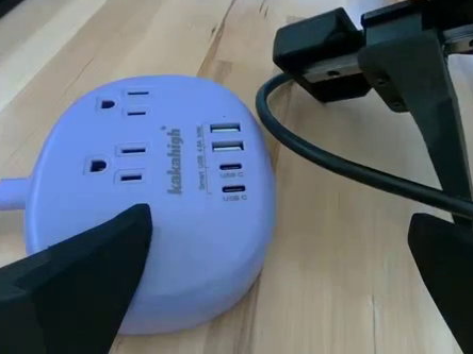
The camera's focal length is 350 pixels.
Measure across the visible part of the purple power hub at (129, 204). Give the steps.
Actual span ~ 8.3 cm
Opposite edges: (27, 204), (274, 204)
Span in the image = 274 - 27 = 247 px
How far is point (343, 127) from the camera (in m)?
0.19
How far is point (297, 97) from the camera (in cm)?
20.1
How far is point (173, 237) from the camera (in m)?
0.11
